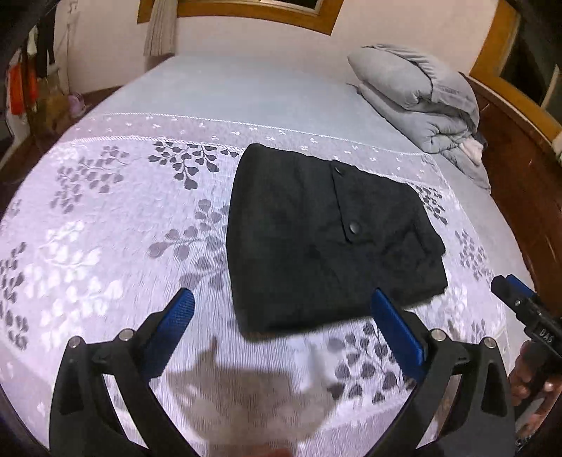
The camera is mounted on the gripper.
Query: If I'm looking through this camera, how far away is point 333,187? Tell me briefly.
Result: Somewhere near 10.4 in.
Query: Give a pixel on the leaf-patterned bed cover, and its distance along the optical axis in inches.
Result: 105,225, 9.4 in
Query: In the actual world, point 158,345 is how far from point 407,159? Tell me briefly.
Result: Best guess: 30.9 in.
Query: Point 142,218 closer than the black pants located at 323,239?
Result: No.
